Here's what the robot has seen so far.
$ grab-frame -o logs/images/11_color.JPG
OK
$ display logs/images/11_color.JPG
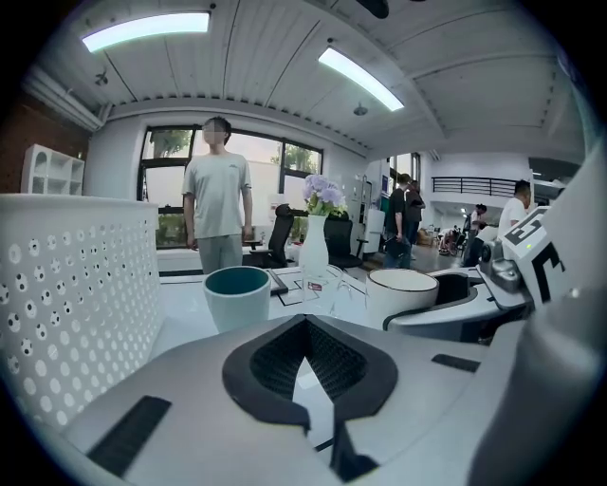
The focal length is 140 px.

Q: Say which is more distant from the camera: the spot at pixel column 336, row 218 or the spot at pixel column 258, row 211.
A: The spot at pixel column 258, row 211 lies farther out.
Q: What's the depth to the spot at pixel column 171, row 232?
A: Approximately 199 centimeters.
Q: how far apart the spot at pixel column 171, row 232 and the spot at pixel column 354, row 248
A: roughly 357 centimeters
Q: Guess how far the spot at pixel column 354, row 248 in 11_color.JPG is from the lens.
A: Approximately 298 centimeters.
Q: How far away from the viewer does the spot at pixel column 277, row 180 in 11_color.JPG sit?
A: 267 centimeters or so.
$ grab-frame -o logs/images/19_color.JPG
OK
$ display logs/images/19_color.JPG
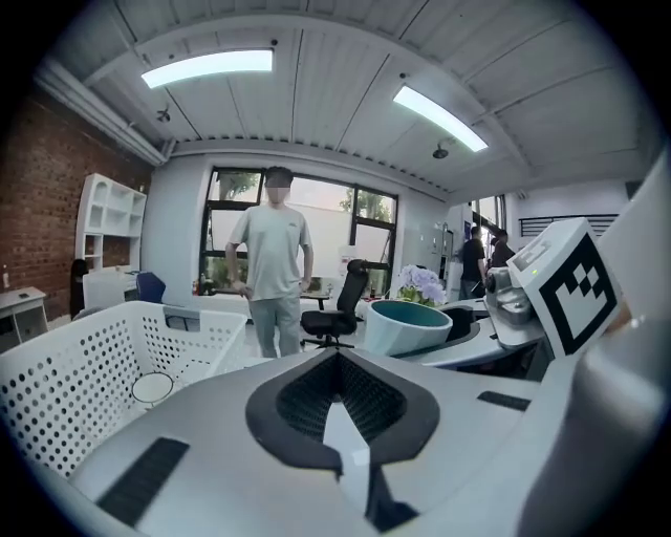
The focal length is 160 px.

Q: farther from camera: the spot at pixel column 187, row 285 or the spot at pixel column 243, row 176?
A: Looks like the spot at pixel column 243, row 176.
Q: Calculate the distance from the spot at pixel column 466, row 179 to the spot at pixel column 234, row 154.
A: Roughly 409 centimeters in a straight line.
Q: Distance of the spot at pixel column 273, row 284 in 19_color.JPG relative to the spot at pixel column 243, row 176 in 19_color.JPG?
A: About 243 centimeters, straight-line.
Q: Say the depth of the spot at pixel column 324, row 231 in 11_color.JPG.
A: The depth is 223 centimeters.
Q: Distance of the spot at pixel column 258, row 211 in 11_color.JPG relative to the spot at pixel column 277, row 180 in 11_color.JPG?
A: Somewhere around 71 centimeters.
